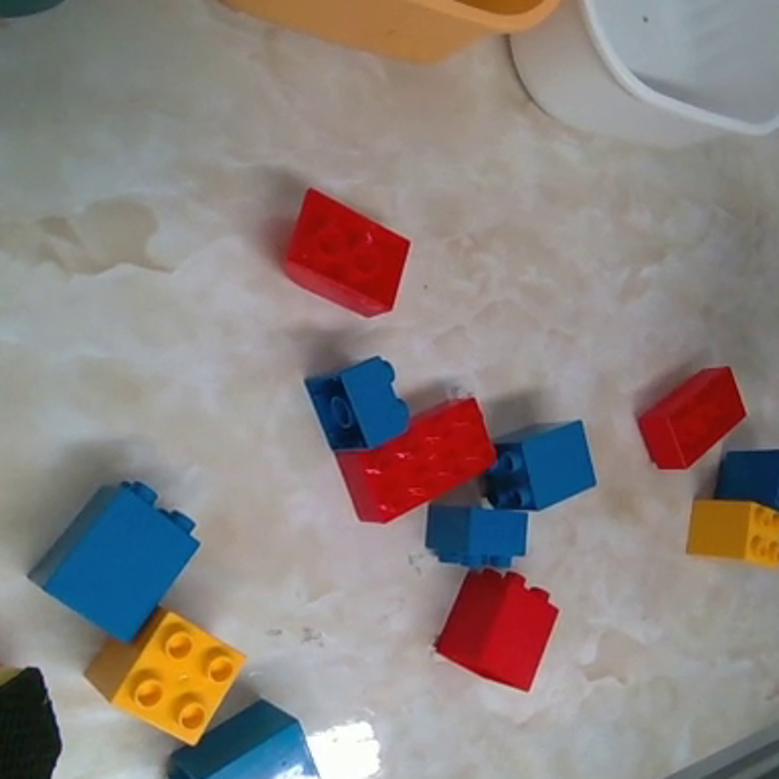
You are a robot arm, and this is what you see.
In the image, the sideways direction toward the red lego located at (342,255) for the gripper is left.
The horizontal direction the blue lego located at (122,549) must move in the image to reach the blue brick located at (545,462) is right.
For the red lego located at (342,255) to get to the yellow brick located at (168,678), it must be dragged across the image to the left.
In this shot, the vertical image direction of the red lego located at (342,255) with respect to the yellow brick located at (168,678) is up.
the on-screen vertical direction for getting the blue lego located at (122,549) to the yellow brick located at (168,678) is down
